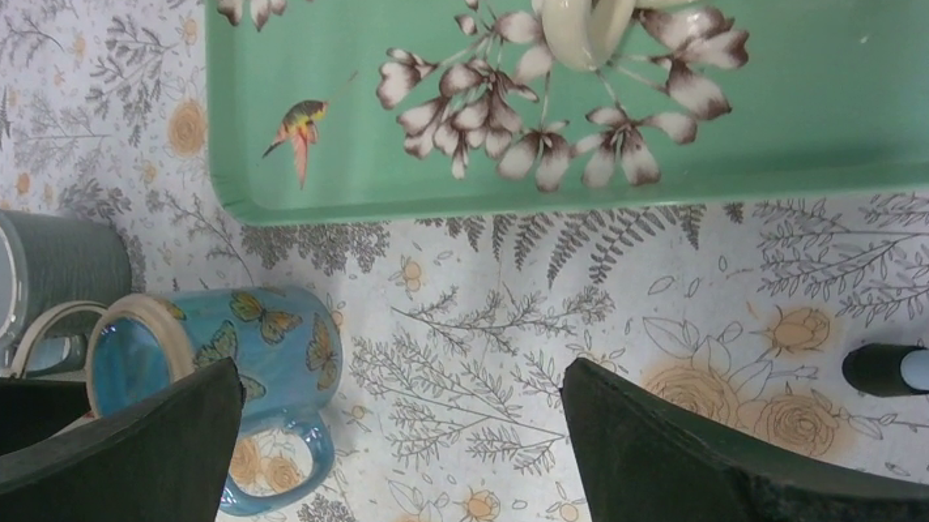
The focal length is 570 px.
Would you say the claw sits to the left of the tray at (792, 98)? True or false?

True.

Is the handle at (65, 309) at a distance of more than 15 centimetres from the gripper's fingertips, in a straight line? True or false?

True.

Gripper needs to line up with the mug at (161, 336). Right or left?

left

